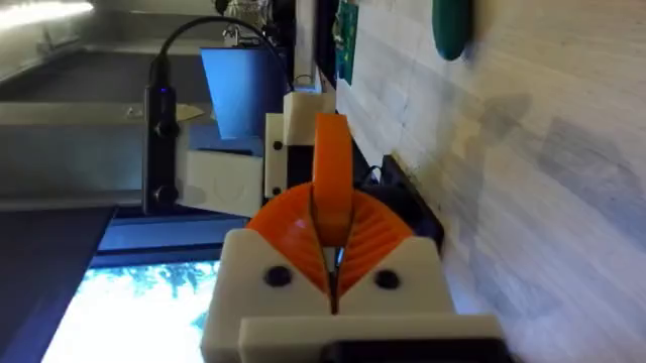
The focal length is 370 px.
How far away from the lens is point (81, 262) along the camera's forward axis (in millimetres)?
2890

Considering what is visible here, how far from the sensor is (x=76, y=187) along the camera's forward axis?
128.96 inches

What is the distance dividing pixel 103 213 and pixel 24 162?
0.716 meters

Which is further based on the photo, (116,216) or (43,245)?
(116,216)

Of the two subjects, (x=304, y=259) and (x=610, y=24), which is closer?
(x=304, y=259)

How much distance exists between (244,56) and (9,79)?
3359 millimetres

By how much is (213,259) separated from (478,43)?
3.280 metres

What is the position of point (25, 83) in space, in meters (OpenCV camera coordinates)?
(-2.884, -0.891, 3.526)

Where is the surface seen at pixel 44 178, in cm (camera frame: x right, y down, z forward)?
(-243.1, 2.5, 317.4)

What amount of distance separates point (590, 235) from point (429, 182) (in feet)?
0.731

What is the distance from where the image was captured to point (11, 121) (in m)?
2.901

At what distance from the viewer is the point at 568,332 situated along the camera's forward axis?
0.250 m

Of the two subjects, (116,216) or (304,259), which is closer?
(304,259)

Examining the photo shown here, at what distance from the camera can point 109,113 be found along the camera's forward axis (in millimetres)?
3184

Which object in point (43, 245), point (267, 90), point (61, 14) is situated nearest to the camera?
point (267, 90)

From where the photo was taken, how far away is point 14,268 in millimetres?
2769

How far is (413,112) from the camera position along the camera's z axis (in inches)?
19.17

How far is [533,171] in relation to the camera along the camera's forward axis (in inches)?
10.87

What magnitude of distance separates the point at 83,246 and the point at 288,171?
339.0 cm

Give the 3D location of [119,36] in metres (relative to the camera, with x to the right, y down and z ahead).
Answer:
(-2.642, -1.777, 4.691)

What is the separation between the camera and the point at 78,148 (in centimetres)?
307.1

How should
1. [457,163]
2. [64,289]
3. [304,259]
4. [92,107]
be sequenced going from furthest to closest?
1. [92,107]
2. [64,289]
3. [457,163]
4. [304,259]

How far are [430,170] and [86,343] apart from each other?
334.5 centimetres
